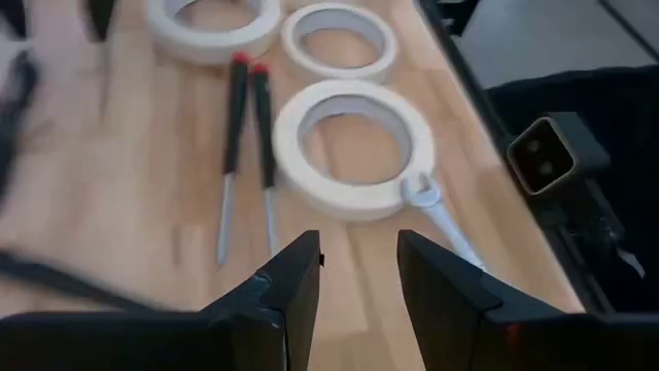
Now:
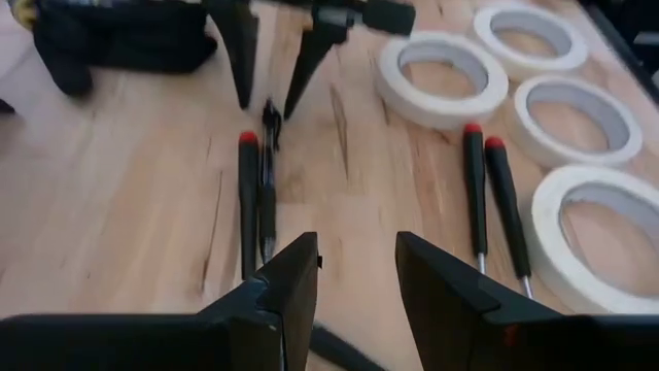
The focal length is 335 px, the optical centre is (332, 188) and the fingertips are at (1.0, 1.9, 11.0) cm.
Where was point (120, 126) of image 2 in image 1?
out of view
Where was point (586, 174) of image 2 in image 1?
[335, 88]
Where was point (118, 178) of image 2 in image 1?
out of view
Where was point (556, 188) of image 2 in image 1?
[303, 103]
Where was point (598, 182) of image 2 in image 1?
[345, 94]
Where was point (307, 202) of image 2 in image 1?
[55, 150]
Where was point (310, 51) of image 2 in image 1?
out of view
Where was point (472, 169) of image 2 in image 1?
[235, 98]
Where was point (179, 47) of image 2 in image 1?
out of view
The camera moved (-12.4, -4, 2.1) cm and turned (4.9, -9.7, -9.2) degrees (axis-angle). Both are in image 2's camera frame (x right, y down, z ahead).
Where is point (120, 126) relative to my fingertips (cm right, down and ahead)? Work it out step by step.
Same point in image 1: out of view, so can't triangulate
Estimated depth ~ 25.7 cm
Right of the camera ~ -16.4 cm
Down from the camera ~ -4.9 cm
From the fingertips = (right, down, depth) - fingertips = (-16.4, -4.9, 25.7) - (1.0, 1.9, 11.0) = (-17.4, -6.8, 14.7) cm
Between the fingers? no
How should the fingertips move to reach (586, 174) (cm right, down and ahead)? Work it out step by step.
Same point in image 1: (335, 88)
Lens distortion: small
Corrected for the turn = (335, 88) rotated by (-4.9, 9.7, 9.2) degrees = (405, 123)
Shift in x = 405 - 586 = -181 px
Pixels from centre = 405 - 332 = 73 px
Depth = (focal length * move right - pixels from centre * move ahead) / shift = (335 * (-12.4) - 73 * 2.1) / (-181) = (-4154 - 153.3) / (-181) = -4307.3 / (-181) = 23.8 cm
Right of the camera ~ 18.3 cm
Down from the camera ~ -1.0 cm
From the fingertips = (right, down, depth) - fingertips = (18.3, -1.0, 23.8) - (1.0, 1.9, 11.0) = (17.3, -2.9, 12.8) cm
Between the fingers? no
